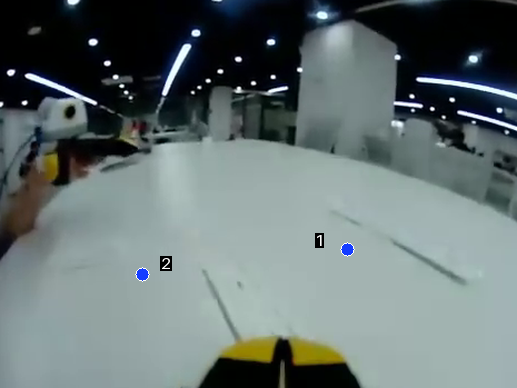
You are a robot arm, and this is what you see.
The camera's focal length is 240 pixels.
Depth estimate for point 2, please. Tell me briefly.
Looking through the camera, point 2 is about 19.9 cm away.
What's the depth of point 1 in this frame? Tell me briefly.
From where the picture was taken, point 1 is about 24.4 cm away.
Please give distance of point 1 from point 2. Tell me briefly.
Straight-line distance, point 1 to point 2: 22.0 cm.
